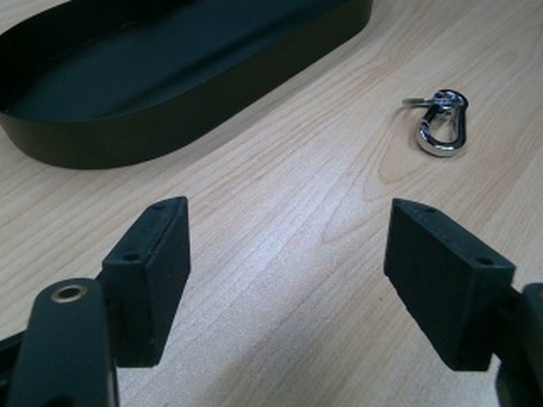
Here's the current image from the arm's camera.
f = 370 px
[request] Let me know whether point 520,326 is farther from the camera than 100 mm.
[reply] nope
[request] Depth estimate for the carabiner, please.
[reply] 201 mm
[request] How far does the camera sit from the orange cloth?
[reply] not in this picture
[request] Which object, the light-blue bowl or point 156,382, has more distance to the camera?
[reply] not found
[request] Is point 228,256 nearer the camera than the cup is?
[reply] not in this picture
